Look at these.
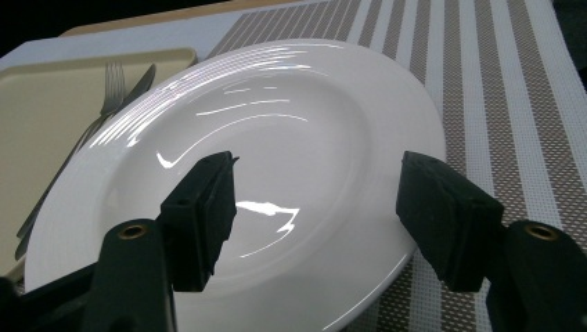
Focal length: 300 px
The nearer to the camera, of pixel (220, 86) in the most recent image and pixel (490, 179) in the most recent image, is pixel (490, 179) in the most recent image.
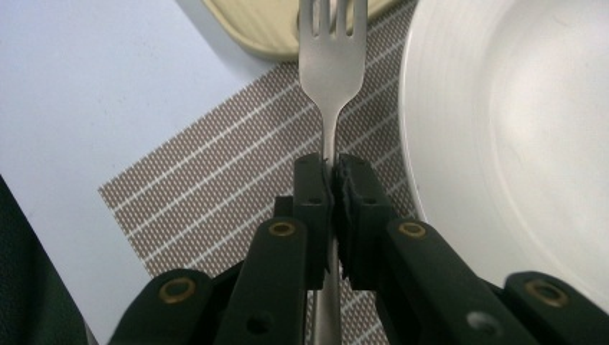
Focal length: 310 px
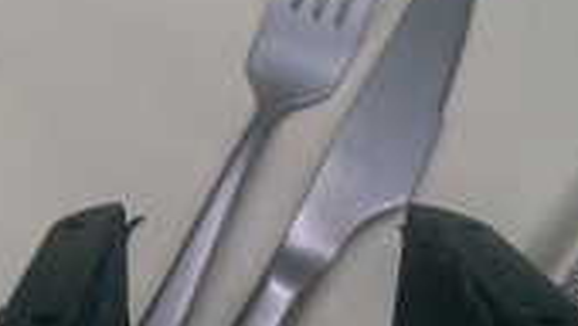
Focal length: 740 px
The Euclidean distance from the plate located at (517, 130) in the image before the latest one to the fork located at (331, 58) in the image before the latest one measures 8.8 cm.
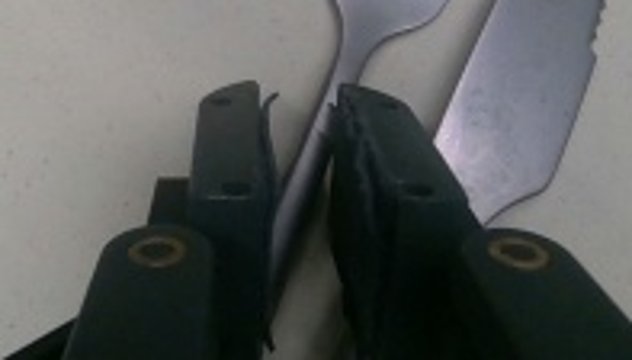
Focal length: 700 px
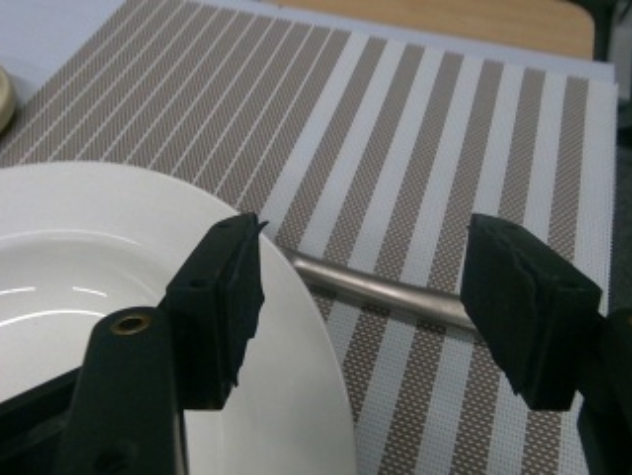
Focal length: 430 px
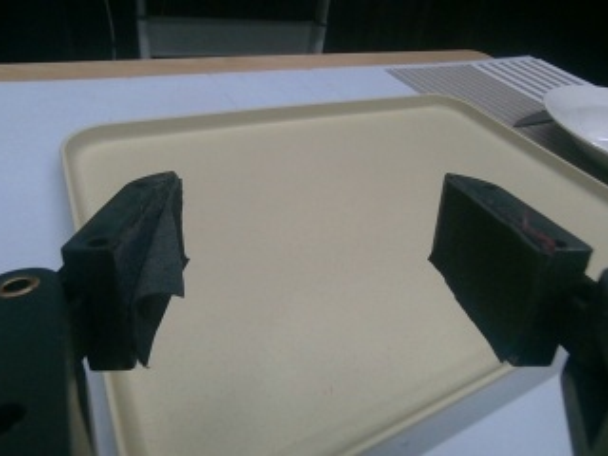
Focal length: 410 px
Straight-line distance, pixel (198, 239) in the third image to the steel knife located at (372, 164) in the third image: 4.3 cm.
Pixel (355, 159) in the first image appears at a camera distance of 15.6 cm.
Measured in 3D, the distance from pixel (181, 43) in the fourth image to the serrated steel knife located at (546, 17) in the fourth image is 6.1 cm.
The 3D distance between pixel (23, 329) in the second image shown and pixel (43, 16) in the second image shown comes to 14.4 cm.
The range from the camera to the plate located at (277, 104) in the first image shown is 20.9 cm.
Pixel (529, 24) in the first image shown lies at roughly 21.5 cm from the camera.
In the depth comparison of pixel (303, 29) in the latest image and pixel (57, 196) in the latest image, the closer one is pixel (57, 196) in the latest image.
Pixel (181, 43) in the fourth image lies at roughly 11.2 cm from the camera.
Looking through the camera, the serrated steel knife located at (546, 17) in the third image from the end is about 12.0 cm away.
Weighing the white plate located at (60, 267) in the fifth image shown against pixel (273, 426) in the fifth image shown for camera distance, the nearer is pixel (273, 426) in the fifth image shown.
